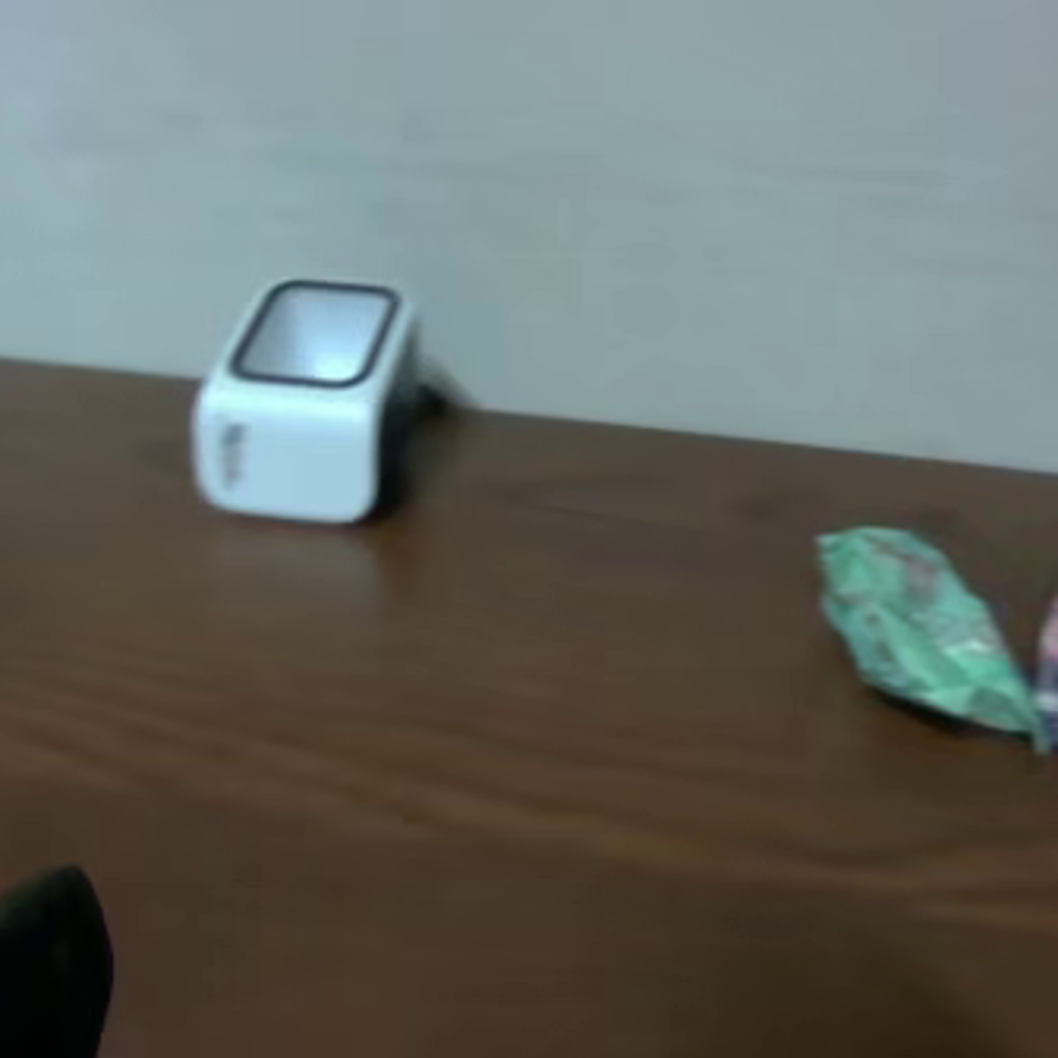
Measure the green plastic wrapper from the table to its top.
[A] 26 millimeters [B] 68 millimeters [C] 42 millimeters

C

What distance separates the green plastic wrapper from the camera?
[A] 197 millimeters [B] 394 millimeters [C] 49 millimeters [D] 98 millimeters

B

